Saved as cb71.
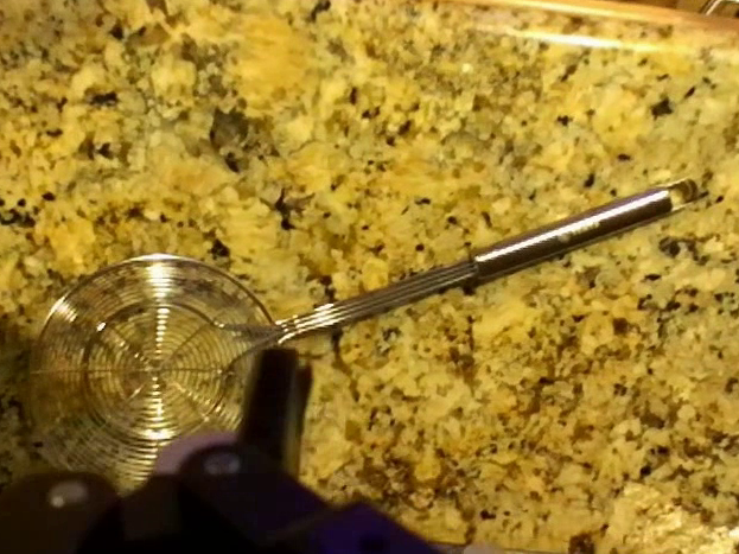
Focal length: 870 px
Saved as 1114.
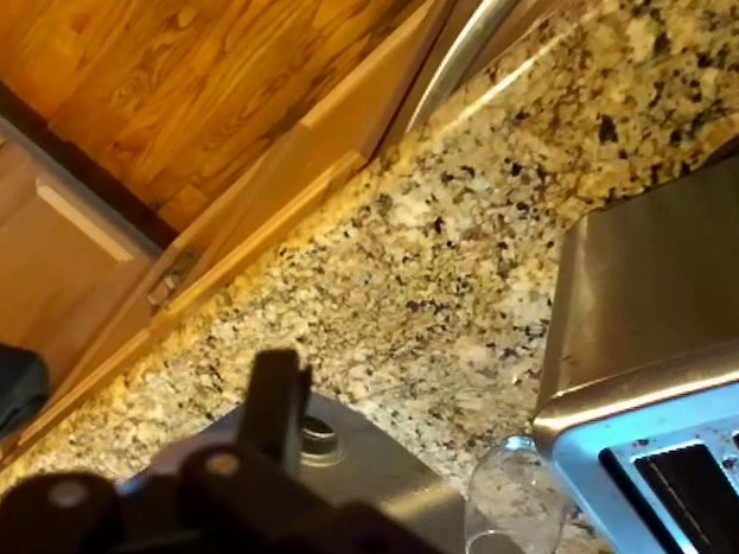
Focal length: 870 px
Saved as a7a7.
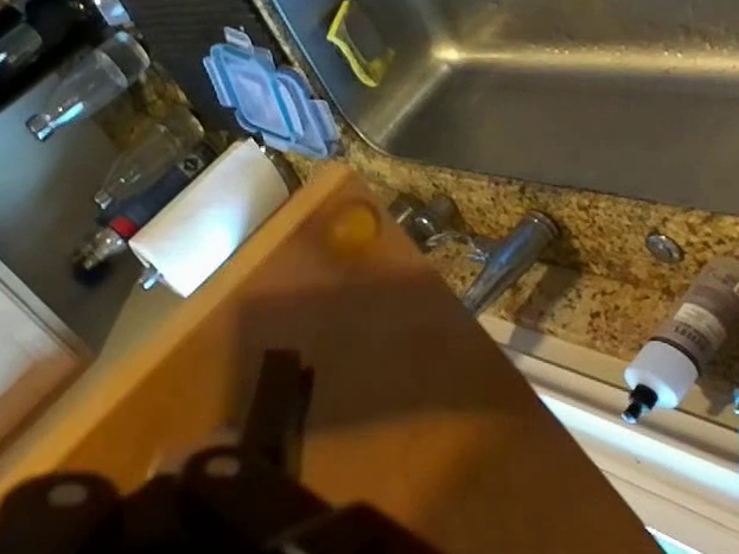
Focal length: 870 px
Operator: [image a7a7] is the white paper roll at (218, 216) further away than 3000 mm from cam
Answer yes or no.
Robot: No.
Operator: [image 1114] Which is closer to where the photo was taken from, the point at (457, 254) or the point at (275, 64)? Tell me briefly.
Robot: Going with the point at (457, 254).
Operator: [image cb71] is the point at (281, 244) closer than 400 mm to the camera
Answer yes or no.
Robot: No.
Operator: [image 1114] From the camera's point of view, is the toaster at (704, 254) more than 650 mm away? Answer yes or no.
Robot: No.
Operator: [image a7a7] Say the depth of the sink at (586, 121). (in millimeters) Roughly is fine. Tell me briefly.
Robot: Depth: 1147 mm.
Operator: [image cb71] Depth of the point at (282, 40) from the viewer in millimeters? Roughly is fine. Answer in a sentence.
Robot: The point at (282, 40) sits about 495 mm away.
